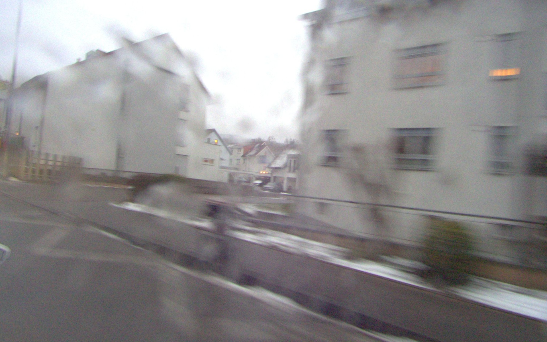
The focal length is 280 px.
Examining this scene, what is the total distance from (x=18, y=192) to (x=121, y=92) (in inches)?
473

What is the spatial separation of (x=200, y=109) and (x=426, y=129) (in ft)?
62.1

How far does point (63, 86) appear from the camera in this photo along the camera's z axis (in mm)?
16587

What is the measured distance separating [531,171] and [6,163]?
17.1 meters

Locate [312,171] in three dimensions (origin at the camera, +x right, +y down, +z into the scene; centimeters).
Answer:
(153, -28, 1146)

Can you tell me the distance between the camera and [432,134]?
9.41 metres

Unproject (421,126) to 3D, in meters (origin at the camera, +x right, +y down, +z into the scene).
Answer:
(4.98, -1.70, 9.52)

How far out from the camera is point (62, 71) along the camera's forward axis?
53.7ft

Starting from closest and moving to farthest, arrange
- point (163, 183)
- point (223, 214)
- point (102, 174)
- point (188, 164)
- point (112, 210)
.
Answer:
point (223, 214) < point (112, 210) < point (163, 183) < point (102, 174) < point (188, 164)

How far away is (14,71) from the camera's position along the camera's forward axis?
11.8 metres

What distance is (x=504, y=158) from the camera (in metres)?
8.49

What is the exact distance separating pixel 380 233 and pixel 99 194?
1095 cm

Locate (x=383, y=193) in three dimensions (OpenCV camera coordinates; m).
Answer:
(2.17, 0.29, 5.60)

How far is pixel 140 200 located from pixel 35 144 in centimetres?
1421

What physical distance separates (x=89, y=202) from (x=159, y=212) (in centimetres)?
343

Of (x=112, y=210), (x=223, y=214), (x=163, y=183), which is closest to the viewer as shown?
(x=223, y=214)

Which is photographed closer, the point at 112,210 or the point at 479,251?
the point at 479,251

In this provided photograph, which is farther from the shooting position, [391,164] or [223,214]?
[391,164]

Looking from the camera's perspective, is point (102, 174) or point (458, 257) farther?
point (102, 174)

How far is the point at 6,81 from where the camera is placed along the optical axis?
38.3 ft

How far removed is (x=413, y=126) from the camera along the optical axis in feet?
31.7

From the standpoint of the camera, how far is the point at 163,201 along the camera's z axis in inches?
328

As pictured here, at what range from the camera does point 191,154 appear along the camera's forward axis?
23643 millimetres
